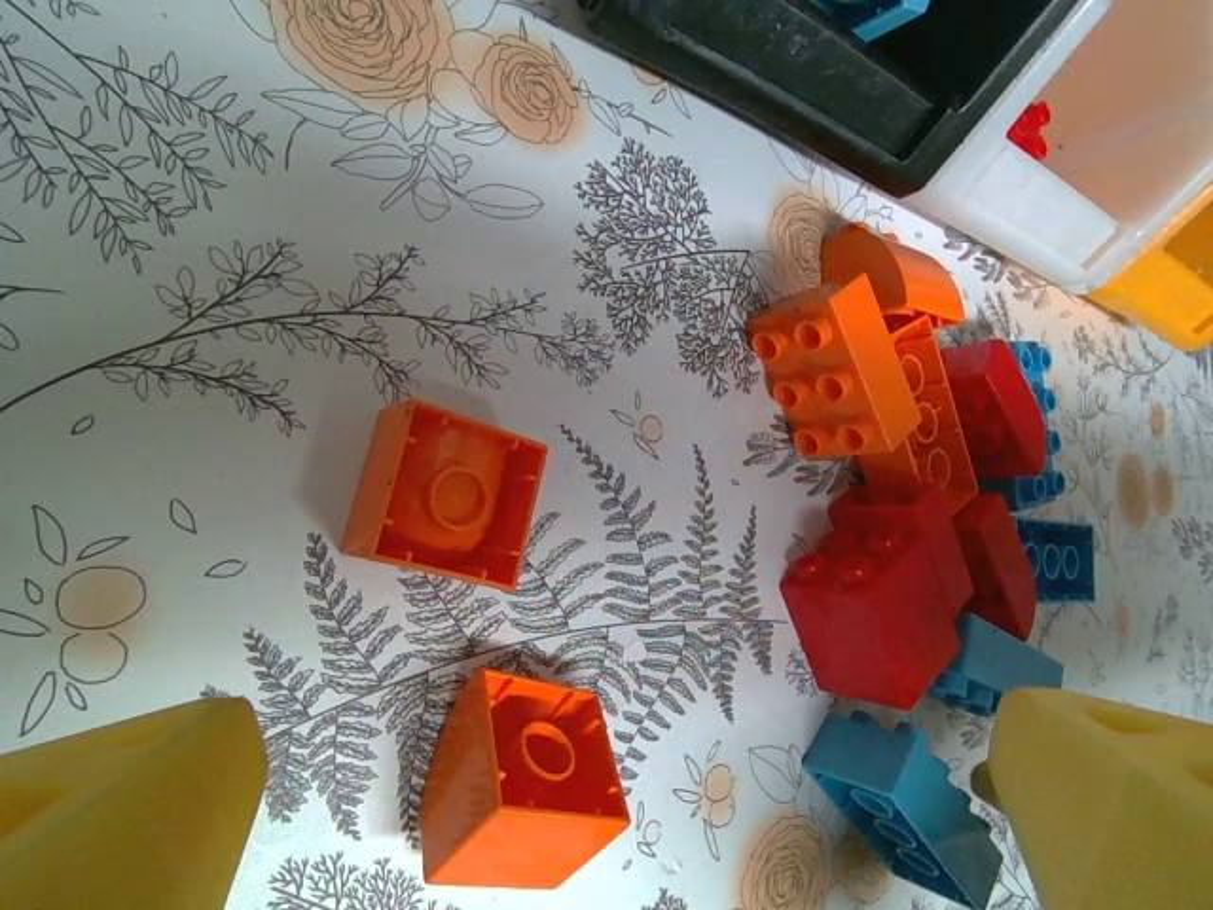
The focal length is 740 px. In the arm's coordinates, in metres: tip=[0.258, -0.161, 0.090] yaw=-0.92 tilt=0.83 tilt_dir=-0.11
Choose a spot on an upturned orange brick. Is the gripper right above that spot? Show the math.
Upturned orange brick: at (525, 778)
Going straight down, the gripper lands at: (406, 654)
Error right in the picture: about 0.016 m
Error up in the picture: about -0.022 m
Picture right, in the arm's axes = (cos(yaw), sin(yaw)) = (cos(-0.92), sin(-0.92)) = (0.606, -0.796)
Picture up, in the arm's axes = (-sin(yaw), cos(yaw)) = (0.796, 0.606)
Move = error right * picture right + error up * picture up = 0.016 * (0.606, -0.796) + (-0.022) * (0.796, 0.606) = (-0.008, -0.026) m
Goal = tip + move = (0.258, -0.161) + (-0.008, -0.026) = (0.250, -0.187) m
Distance to move = sqrt((-0.008)^2 + (-0.026)^2) = 0.027 m
Lined up (within 0.02 m)? 0.027 >= 0.02, so no
